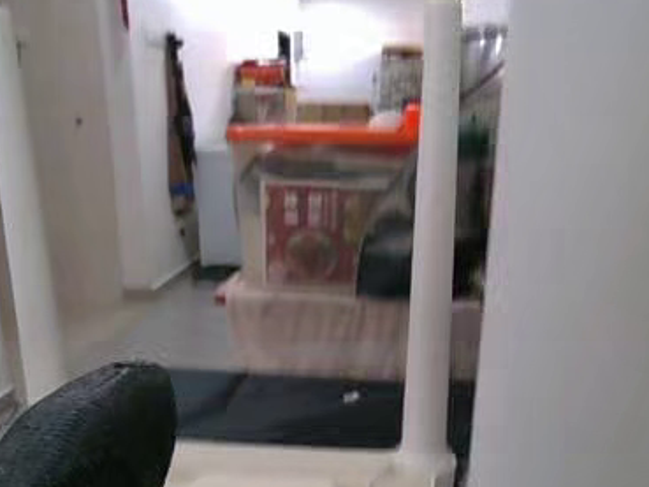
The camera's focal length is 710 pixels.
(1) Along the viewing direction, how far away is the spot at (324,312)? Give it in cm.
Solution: 123.4 centimeters
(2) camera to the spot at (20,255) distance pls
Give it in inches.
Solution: 21.5 inches
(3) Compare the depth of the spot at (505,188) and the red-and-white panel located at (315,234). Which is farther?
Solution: the red-and-white panel located at (315,234)
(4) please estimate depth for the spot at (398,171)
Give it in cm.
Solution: 120.0 centimeters
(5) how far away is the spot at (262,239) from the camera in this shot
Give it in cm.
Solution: 126.8 centimeters
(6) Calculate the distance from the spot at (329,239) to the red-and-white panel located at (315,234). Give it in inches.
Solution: 1.0 inches
